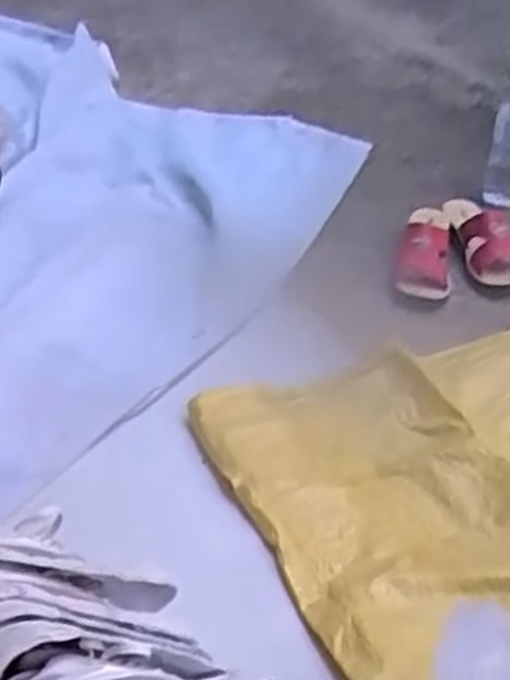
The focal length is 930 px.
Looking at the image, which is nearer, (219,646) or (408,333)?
(219,646)

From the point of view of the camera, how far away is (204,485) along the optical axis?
1.080 m

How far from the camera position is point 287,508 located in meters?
1.004

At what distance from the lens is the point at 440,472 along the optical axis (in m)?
1.048

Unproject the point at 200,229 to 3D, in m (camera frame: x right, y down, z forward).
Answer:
(-0.085, -0.172, 1.489)

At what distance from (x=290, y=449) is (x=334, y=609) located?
236 mm

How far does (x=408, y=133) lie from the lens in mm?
1783

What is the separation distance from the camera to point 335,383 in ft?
3.886

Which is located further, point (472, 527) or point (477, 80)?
point (477, 80)

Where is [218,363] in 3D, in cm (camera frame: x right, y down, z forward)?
(-4.9, 3.3, 125.6)

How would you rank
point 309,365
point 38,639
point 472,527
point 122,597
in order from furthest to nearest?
1. point 309,365
2. point 472,527
3. point 122,597
4. point 38,639

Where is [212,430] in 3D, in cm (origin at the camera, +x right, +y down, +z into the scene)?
(-5.0, 10.8, 109.5)

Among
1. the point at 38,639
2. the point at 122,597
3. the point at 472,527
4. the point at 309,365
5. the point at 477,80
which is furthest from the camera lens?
the point at 477,80

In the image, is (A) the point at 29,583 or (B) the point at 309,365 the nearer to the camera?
(A) the point at 29,583

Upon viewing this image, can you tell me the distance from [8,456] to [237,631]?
0.350 meters

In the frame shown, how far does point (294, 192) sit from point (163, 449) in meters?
0.729

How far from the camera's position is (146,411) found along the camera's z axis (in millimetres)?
1149

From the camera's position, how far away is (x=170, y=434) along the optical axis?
1123mm

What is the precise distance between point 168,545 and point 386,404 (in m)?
0.324

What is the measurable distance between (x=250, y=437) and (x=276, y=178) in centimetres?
73.4

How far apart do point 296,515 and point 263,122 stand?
0.952 metres

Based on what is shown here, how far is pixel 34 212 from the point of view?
4.931ft

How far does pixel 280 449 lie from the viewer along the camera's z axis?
1.076m
